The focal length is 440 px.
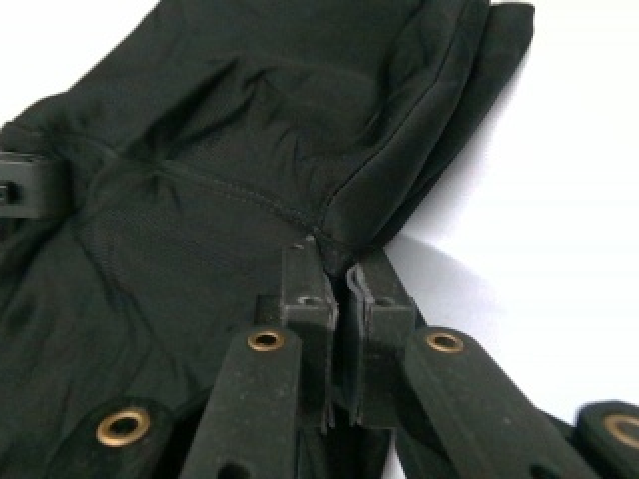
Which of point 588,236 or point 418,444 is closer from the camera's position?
point 418,444

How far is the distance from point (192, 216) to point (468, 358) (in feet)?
0.372

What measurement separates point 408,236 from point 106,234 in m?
0.123

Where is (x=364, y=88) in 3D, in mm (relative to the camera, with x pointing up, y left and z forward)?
(46, -13, 134)

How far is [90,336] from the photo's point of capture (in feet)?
0.521

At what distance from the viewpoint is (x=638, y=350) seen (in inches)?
3.58

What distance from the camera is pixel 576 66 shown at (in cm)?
12.1

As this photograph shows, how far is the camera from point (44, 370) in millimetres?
160

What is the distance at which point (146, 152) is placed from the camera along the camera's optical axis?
0.533 feet

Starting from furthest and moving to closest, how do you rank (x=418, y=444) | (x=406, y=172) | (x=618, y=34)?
(x=618, y=34)
(x=406, y=172)
(x=418, y=444)

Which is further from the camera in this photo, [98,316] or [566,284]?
[98,316]

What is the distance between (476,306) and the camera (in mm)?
105

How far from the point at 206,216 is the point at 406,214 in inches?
3.01

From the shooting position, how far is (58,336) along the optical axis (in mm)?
163

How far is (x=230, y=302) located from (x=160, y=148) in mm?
68

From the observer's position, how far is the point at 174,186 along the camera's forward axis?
6.27 inches

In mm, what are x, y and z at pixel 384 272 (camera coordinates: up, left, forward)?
(-7, -13, 87)

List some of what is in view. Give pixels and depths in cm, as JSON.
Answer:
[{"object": "black garment", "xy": [210, 200], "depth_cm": 15.1}]
